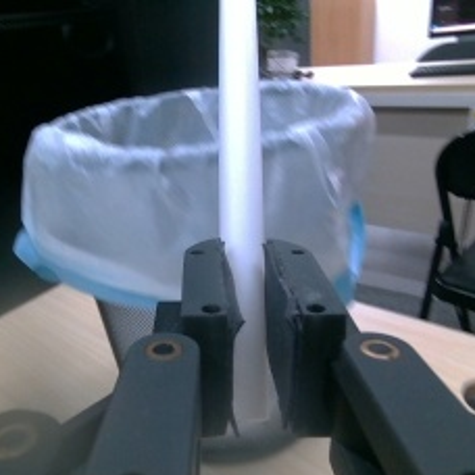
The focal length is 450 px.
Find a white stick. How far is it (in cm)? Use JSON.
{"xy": [238, 59], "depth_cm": 14.1}
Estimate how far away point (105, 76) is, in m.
1.55
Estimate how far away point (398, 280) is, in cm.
173.1
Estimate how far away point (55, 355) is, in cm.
53.8
